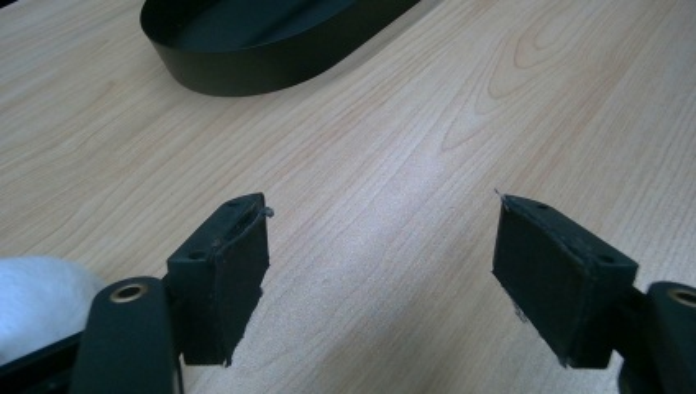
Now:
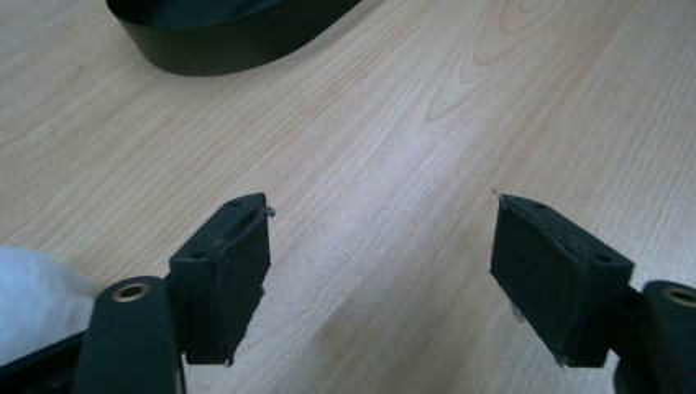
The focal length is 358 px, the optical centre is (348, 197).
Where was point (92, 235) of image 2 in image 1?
[117, 246]
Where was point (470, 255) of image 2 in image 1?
[482, 283]
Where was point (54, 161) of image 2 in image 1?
[83, 172]
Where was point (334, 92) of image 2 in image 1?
[353, 118]
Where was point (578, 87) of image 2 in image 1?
[589, 124]
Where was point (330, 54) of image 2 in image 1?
[350, 81]
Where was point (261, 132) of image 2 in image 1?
[282, 153]
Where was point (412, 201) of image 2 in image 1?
[427, 227]
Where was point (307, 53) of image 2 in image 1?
[328, 79]
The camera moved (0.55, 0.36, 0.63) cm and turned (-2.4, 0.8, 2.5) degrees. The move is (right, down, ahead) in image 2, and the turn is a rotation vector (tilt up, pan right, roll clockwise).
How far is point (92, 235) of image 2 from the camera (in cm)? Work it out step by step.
Match in image 1: (117, 246)
Lens distortion: small
With the camera's turn undone = (117, 246) rotated by (2.4, -0.8, -2.5) degrees = (113, 241)
Parallax in x = 113 - 92 = 21 px
Pixels from centre = 113 - 348 = -235 px
Depth = (focal length * move right - pixels from centre * move ahead) / parallax = (358 * 0.55 - (-235) * 0.63) / 21 = (196.9 - (-148.05)) / 21 = 344.95 / 21 = 16.4 cm
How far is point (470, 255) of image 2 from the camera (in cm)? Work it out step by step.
Match in image 1: (482, 283)
Lens distortion: small
With the camera's turn undone = (482, 283) rotated by (2.4, -0.8, -2.5) degrees = (478, 261)
Parallax in x = 478 - 470 = 8 px, too small to triangulate
Depth ~ 13.0 cm
